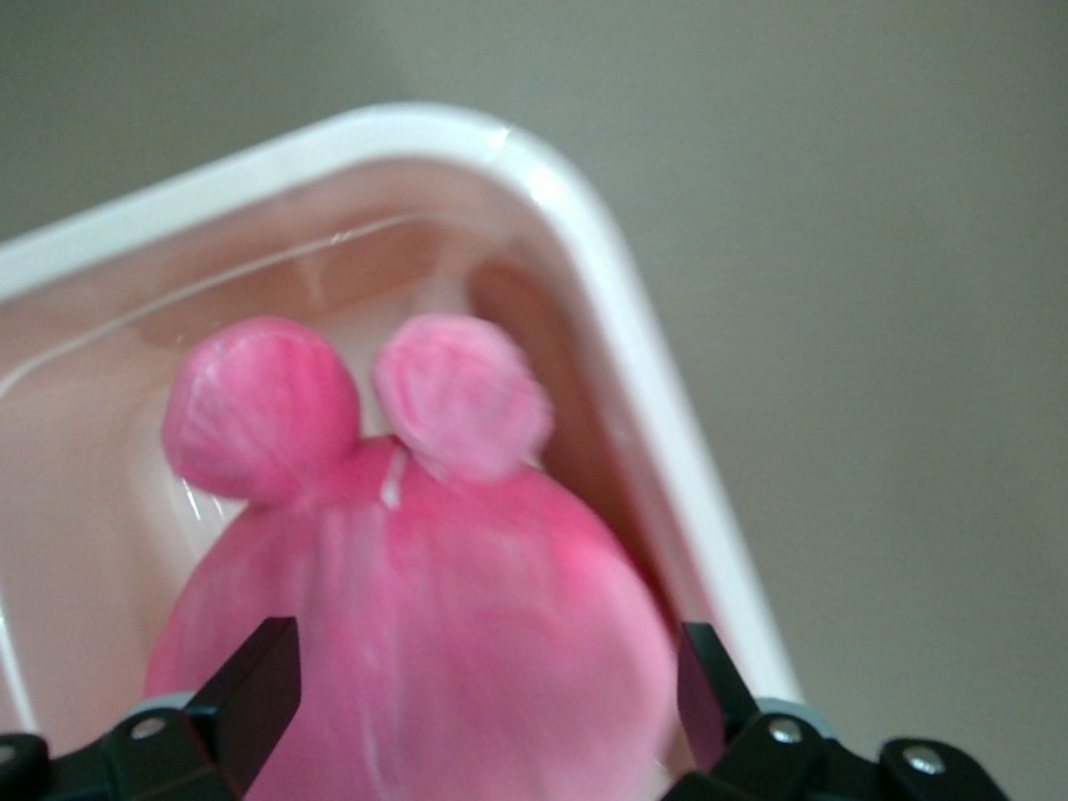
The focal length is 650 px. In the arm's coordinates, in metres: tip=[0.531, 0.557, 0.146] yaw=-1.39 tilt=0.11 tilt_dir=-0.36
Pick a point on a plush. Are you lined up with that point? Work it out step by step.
Plush: at (488, 658)
Going straight down, the gripper lands at: (495, 620)
Gap right in the picture ≈ -0.003 m
Gap up in the picture ≈ -0.010 m
Picture right, in the arm's axes = (cos(yaw), sin(yaw)) = (cos(-1.39), sin(-1.39)) = (0.180, -0.984)
Picture up, in the arm's axes = (-sin(yaw), cos(yaw)) = (0.984, 0.180)
Move = gap right × picture right + gap up × picture up = -0.003 × (0.180, -0.984) + (-0.010) × (0.984, 0.180) = (-0.010, 0.001) m
Goal = tip + move = (0.531, 0.557) + (-0.010, 0.001) = (0.521, 0.558) m
Distance to move = √((-0.010)² + 0.001²) = 0.010 m
Lined up (within 0.02 m)? 0.010 < 0.02, so yes
